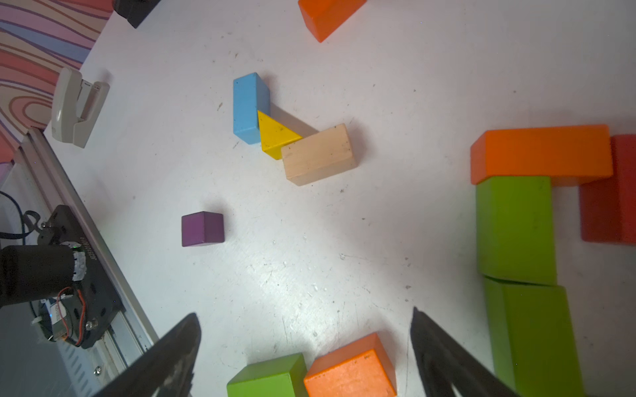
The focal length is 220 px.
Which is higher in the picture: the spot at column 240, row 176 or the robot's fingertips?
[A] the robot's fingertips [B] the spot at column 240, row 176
B
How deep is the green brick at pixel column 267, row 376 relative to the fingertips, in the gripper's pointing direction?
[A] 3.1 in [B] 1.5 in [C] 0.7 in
B
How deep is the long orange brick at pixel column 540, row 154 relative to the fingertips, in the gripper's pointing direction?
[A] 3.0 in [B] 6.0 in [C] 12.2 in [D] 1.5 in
A
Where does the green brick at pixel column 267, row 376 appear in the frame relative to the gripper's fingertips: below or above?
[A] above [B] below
B
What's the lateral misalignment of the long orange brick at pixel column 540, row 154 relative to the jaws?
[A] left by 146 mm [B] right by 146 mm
B
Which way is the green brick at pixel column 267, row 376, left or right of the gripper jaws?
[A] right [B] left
B
